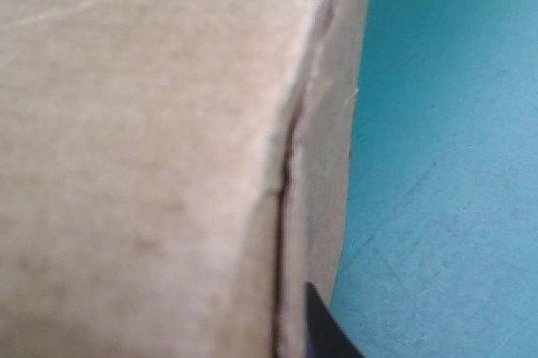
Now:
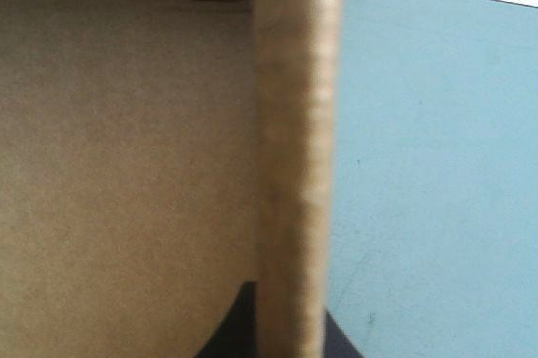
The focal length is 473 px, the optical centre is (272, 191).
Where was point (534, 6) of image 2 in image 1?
out of view
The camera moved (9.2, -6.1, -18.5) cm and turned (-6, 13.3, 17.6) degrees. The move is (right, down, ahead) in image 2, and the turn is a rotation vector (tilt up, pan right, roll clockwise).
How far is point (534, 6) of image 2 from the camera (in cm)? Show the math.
Match in image 1: out of view, so can't triangulate
Depth by eye ≈ 49.4 cm
